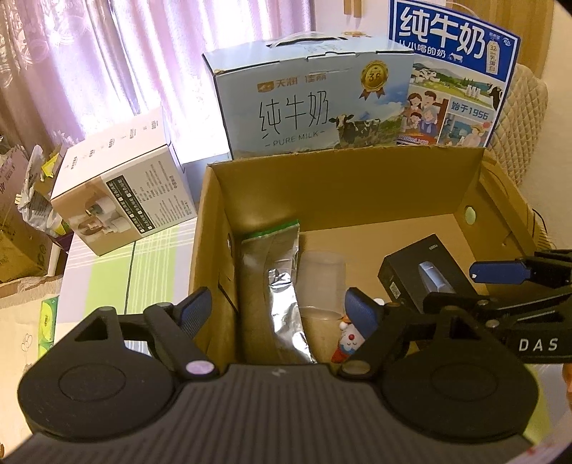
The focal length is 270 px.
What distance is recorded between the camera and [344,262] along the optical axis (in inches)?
12.26

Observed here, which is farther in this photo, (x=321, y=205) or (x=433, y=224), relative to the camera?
(x=433, y=224)

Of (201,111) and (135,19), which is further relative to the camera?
(201,111)

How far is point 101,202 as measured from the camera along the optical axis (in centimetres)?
28.2

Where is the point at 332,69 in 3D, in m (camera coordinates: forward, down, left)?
(0.263, -0.181, -0.061)

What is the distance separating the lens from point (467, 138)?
14.76 inches

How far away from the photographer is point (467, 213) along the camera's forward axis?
0.304 meters

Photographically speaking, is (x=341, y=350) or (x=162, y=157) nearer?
(x=341, y=350)

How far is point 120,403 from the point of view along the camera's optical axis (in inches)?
1.61

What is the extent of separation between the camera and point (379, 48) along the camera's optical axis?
26.4 centimetres

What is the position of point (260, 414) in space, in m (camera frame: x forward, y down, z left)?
(0.045, 0.039, 0.004)

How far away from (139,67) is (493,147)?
1.313 meters

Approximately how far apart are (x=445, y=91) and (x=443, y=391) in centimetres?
45.4

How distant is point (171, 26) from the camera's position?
0.808 m

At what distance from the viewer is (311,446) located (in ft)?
0.119

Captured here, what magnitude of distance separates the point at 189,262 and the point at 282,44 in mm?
305

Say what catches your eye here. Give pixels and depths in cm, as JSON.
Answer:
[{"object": "white box", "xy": [122, 193], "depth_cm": 28.8}]

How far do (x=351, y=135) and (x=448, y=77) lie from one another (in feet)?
0.670
